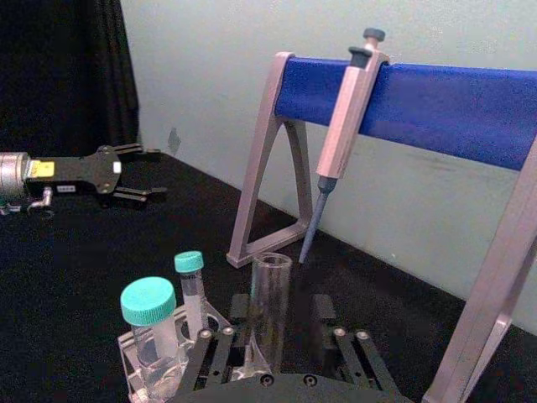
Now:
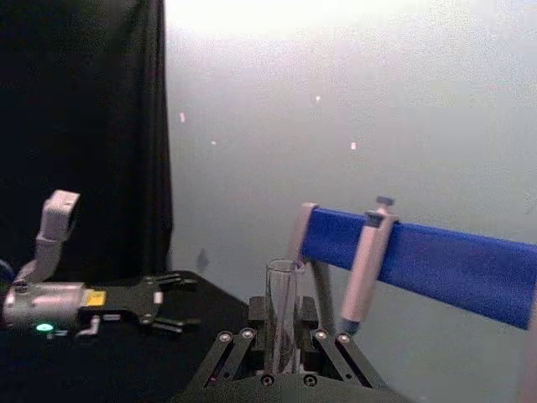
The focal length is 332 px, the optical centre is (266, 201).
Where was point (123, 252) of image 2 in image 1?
[87, 136]
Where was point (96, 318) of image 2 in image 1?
[47, 190]
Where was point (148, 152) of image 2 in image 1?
[95, 13]
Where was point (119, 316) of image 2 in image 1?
[74, 188]
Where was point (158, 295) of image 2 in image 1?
[116, 164]
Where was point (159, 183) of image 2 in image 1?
[114, 54]
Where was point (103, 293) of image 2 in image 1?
[51, 164]
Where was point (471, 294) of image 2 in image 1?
[464, 138]
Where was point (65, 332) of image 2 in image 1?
[19, 207]
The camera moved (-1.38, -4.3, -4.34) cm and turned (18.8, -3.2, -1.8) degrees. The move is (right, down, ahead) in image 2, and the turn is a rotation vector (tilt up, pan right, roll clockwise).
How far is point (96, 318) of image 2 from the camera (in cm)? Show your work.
Match in image 1: (47, 190)
Lens distortion: small
Without the rotation = (47, 190) rotated by (-18.8, 3.2, 1.8) degrees = (63, 293)
Disparity in x = 63 - 96 = -33 px
Pixels from centre = 63 - 266 = -203 px
Depth = (focal length * move right - pixels from centre * move ahead) / disparity = (332 * (-1.38) - (-203) * (-4.34)) / (-33) = (-458.16 - 881.02) / (-33) = -1339.18 / (-33) = 40.6 cm
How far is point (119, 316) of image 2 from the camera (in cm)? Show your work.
Match in image 1: (74, 188)
Lens distortion: small
Without the rotation = (74, 188) rotated by (-18.8, 3.2, 1.8) degrees = (90, 292)
Disparity in x = 90 - 119 = -29 px
Pixels from centre = 90 - 266 = -176 px
Depth = (focal length * move right - pixels from centre * move ahead) / disparity = (332 * (-1.38) - (-176) * (-4.34)) / (-29) = (-458.16 - 763.84) / (-29) = -1222 / (-29) = 42.1 cm
